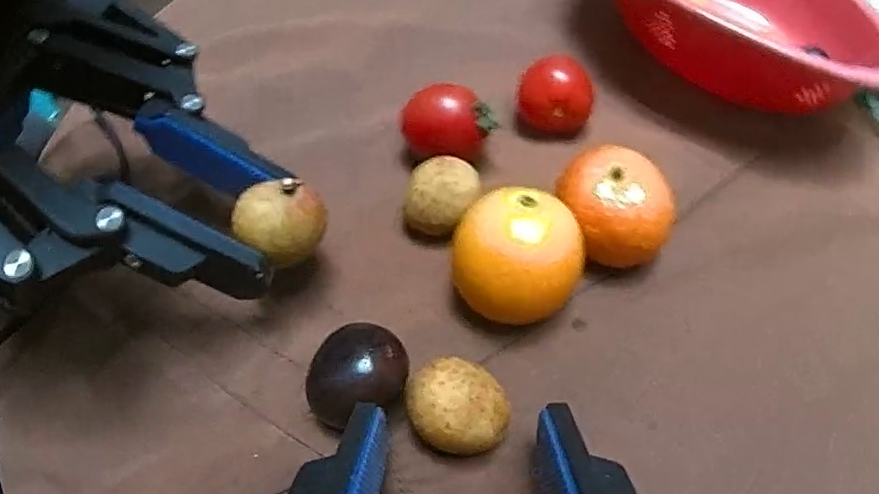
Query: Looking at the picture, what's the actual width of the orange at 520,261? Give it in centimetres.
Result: about 3.6 cm
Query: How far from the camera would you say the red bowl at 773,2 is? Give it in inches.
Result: about 9.3 in
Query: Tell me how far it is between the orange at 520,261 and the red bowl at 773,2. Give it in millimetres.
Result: about 269 mm
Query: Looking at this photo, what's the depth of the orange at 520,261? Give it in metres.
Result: about 0.131 m
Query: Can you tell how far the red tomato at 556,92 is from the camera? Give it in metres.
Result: about 0.178 m
